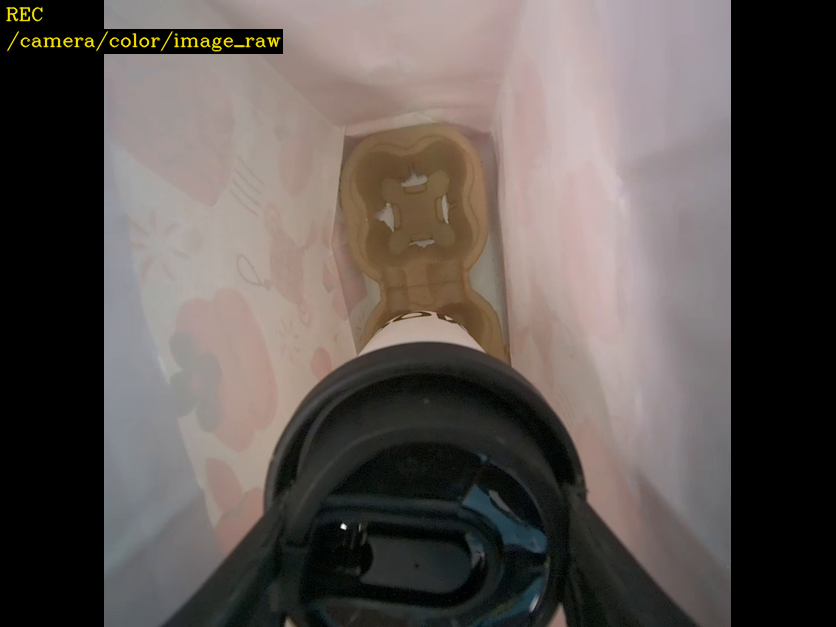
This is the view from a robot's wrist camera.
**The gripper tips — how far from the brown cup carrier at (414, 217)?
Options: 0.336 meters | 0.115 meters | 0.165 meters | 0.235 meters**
0.235 meters

